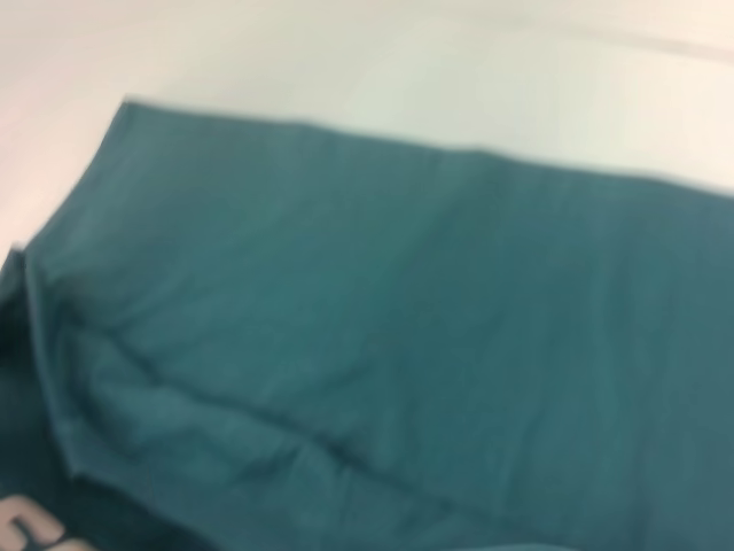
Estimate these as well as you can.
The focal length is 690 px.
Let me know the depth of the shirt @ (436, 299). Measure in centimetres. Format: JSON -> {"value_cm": 40}
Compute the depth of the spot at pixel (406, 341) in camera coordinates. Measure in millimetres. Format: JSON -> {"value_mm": 392}
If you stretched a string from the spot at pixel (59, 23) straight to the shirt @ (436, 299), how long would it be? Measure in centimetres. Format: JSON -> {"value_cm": 54}
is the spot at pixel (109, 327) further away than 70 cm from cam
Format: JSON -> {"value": false}
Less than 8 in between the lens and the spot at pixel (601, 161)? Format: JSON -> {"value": false}
